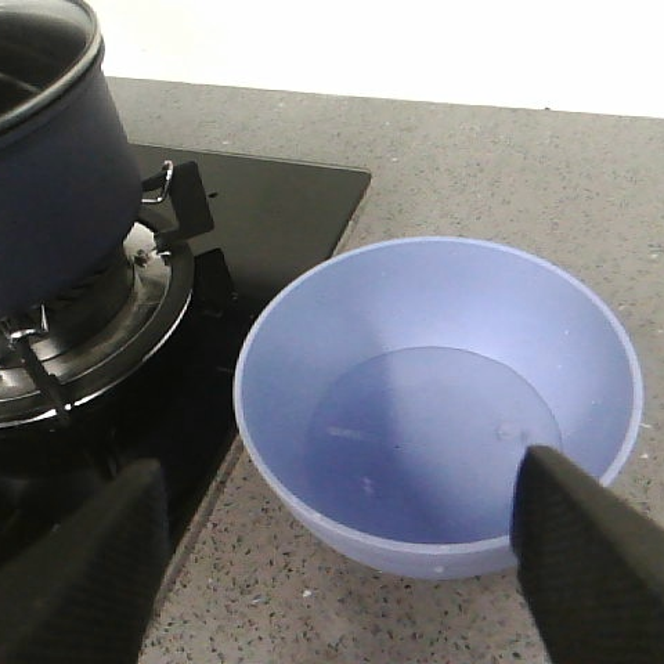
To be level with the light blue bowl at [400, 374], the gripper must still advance 197 mm.
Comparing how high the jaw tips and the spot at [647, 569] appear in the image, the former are higher.
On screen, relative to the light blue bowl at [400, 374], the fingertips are lower.
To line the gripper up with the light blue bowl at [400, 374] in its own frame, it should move 30 mm to the right and 69 mm down.
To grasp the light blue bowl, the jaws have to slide right.
